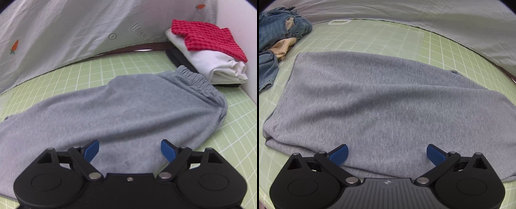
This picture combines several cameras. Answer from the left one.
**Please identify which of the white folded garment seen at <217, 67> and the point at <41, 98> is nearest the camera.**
The white folded garment seen at <217, 67>, I think.

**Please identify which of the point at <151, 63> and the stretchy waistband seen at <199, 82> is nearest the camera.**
The stretchy waistband seen at <199, 82>, I think.

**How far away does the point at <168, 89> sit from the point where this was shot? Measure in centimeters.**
It's about 25.6 cm away.

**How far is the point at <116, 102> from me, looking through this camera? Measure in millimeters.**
244 mm.

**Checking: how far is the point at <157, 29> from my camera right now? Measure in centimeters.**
Maybe 39.6 cm.

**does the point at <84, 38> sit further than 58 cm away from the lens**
no

